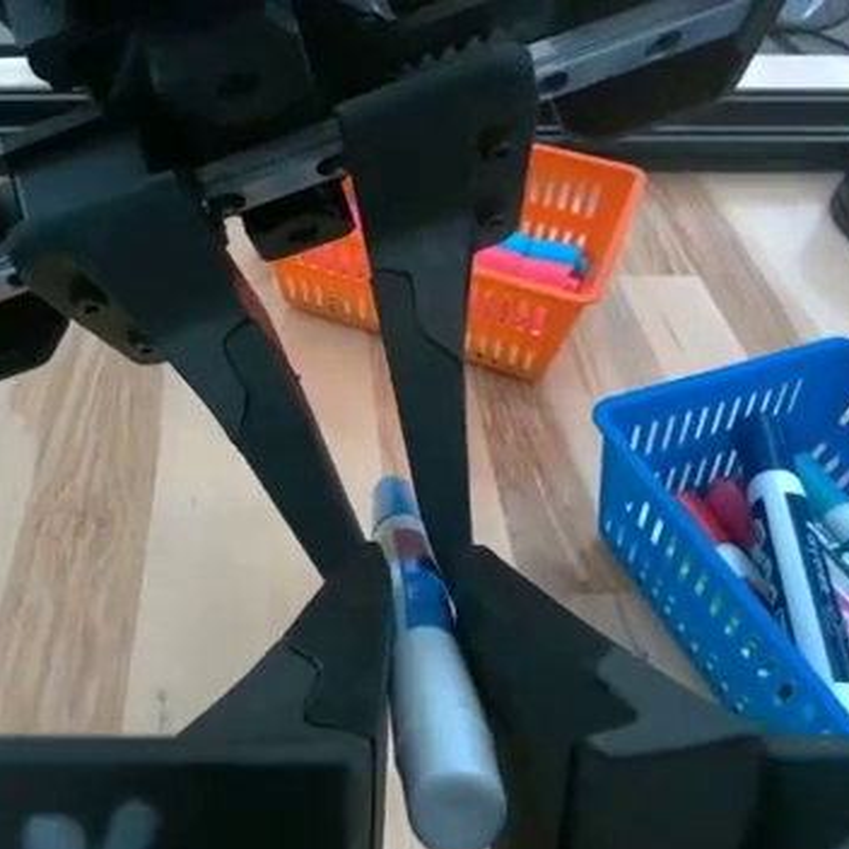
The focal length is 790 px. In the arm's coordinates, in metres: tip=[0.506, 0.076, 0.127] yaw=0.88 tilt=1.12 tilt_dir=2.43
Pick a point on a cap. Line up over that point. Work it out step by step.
Cap: pixel (758, 432)
Going straight down, the gripper lands: below the image
Error right in the image: about 0.136 m
Error up in the image: about 0.128 m
Image right, in the arm's axes = (cos(yaw), sin(yaw)) = (cos(0.88), sin(0.88)) = (0.637, 0.771)
Image up, in the arm's axes = (-sin(yaw), cos(yaw)) = (-0.771, 0.637)
Move = error right * image right + error up * image up = 0.136 * (0.637, 0.771) + 0.128 * (-0.771, 0.637) = (-0.012, 0.186) m
New position = tip + move = (0.506, 0.076) + (-0.012, 0.186) = (0.494, 0.262) m
Distance to move = sqrt((-0.012)^2 + 0.186^2) = 0.186 m
Already lined up (within 0.02 m)? 0.186 >= 0.02, so no
